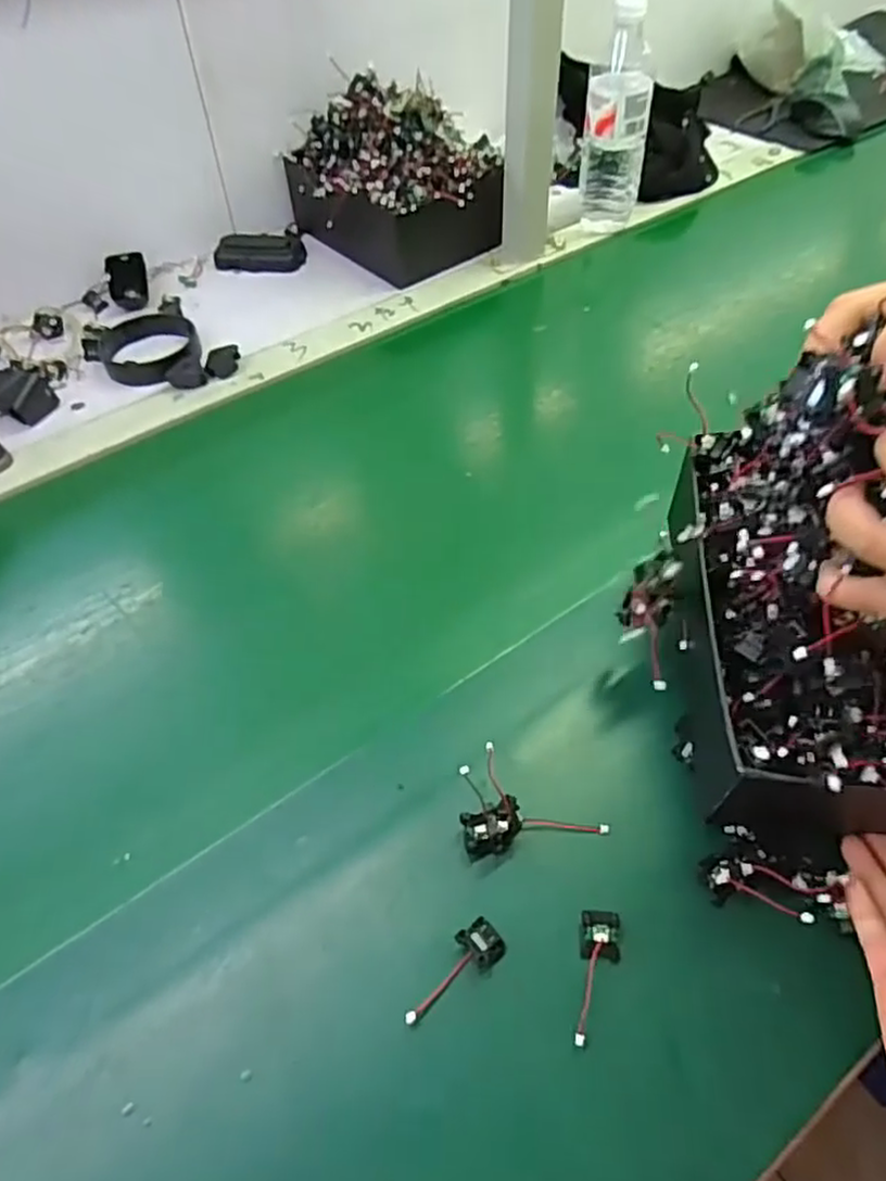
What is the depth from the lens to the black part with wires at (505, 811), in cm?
44.4
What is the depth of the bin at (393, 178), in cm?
85.0
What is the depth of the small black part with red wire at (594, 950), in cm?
39.3
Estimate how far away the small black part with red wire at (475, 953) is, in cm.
39.7
